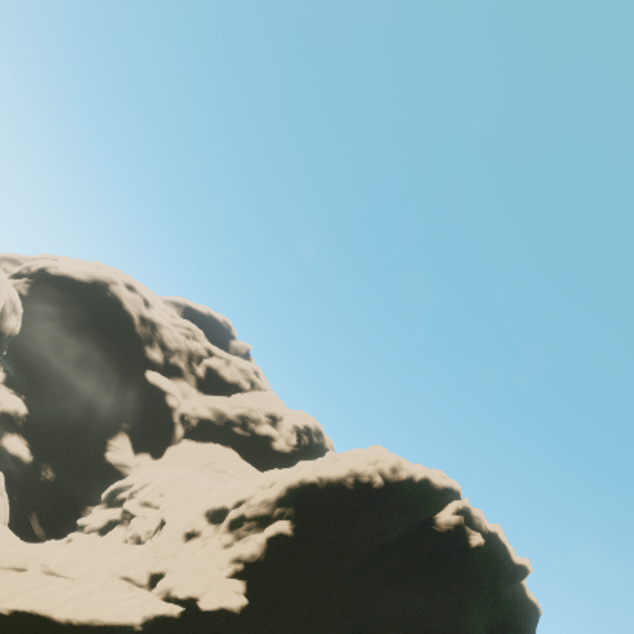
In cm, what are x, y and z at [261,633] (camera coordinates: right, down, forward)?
(-375, 2193, 3242)

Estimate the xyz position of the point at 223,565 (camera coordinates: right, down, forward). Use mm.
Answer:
(-6743, 18251, 34706)

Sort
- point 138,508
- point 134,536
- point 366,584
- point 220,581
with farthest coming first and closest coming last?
point 138,508 → point 134,536 → point 366,584 → point 220,581

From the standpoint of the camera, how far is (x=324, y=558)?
36003mm

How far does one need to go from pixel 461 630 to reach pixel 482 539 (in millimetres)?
7390

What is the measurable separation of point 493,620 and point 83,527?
44.7 m

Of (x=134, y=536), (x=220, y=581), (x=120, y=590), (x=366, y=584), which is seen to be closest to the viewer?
(x=120, y=590)

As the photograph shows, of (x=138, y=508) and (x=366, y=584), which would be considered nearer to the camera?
(x=366, y=584)

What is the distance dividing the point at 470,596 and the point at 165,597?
2310 cm

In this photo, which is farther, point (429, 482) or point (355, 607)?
point (429, 482)

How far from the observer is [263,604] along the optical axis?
3332 cm

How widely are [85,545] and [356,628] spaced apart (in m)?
30.2

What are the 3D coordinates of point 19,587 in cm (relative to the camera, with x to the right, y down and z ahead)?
(-1675, 1539, 2727)

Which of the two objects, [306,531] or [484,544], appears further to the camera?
[484,544]

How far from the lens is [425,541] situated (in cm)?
3611

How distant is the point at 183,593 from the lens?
3111 cm

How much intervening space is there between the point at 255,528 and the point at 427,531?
43.5 ft

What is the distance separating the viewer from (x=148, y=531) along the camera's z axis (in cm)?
4499

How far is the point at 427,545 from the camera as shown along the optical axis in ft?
118

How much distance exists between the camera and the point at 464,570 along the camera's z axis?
120 feet

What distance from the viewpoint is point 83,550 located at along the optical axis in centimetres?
4417

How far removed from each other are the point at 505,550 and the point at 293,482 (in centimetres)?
2071

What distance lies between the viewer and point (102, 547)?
43.6 metres
